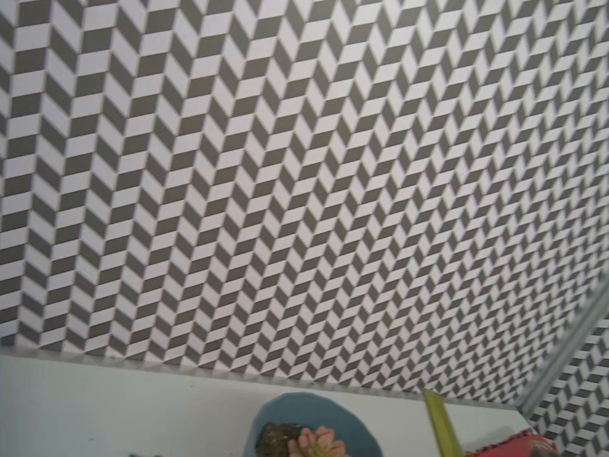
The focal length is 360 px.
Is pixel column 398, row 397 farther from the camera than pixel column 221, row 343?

yes

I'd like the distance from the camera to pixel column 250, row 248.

about 20.0 in

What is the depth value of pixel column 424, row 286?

about 24.0 in

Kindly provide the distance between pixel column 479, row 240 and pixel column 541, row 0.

about 12.5 in

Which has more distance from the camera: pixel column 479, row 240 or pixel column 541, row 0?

pixel column 479, row 240

